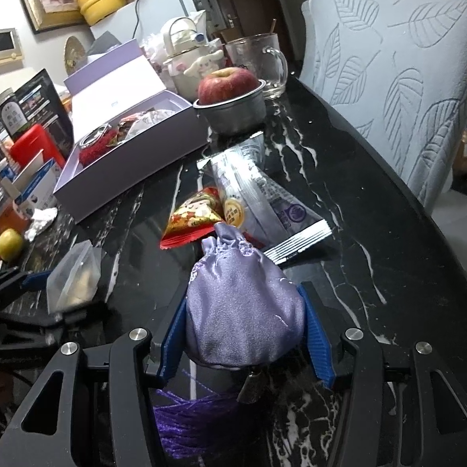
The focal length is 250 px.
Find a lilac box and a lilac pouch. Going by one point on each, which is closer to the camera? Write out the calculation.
Lilac box: pixel (119, 84), depth ≈ 45.1 cm
Lilac pouch: pixel (246, 313), depth ≈ 9.1 cm
Compare the depths: 9.1 < 45.1
Closer to the camera: lilac pouch
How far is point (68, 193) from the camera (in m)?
0.26
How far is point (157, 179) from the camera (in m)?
0.29
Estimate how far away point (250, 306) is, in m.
0.09
